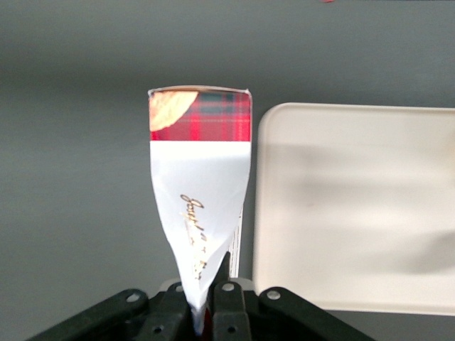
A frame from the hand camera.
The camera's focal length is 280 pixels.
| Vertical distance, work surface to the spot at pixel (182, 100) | 24.5 cm |
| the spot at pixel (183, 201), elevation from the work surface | 24.6 cm |
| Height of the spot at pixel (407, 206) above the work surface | 0.0 cm |
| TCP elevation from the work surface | 19.5 cm |
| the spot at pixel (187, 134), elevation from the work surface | 24.5 cm |
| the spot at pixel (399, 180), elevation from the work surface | 0.0 cm |
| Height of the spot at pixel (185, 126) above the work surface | 24.5 cm |
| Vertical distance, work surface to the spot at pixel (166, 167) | 24.6 cm |
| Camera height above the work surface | 35.3 cm |
